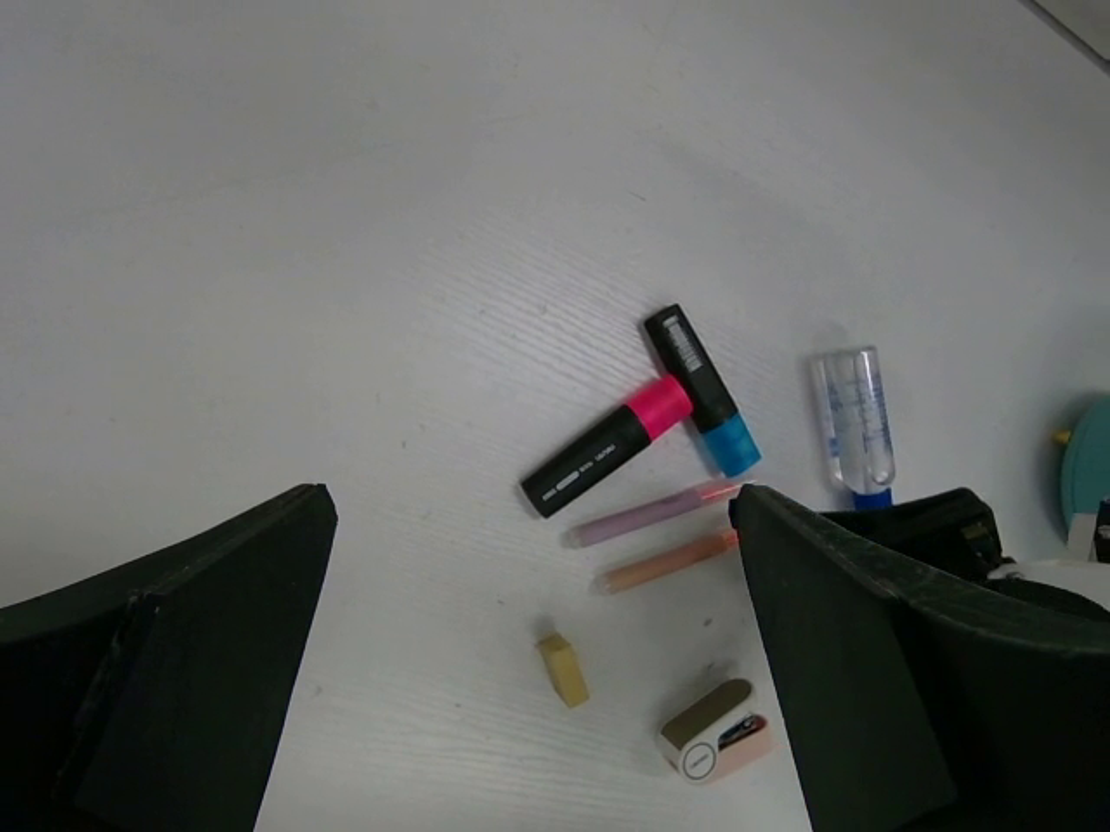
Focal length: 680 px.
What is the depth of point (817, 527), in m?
0.11
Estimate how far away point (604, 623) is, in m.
0.38
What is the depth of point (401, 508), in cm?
34.6
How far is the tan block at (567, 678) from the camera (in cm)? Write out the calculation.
True size ≈ 4.0 cm
Endpoints: (549, 633), (579, 705)
Apparent size = √((579 − 549)² + (705 − 633)²) = 78 px
Distance = focal length × true size / apparent size = 680 × 4.0 / 78 = 34.9 cm
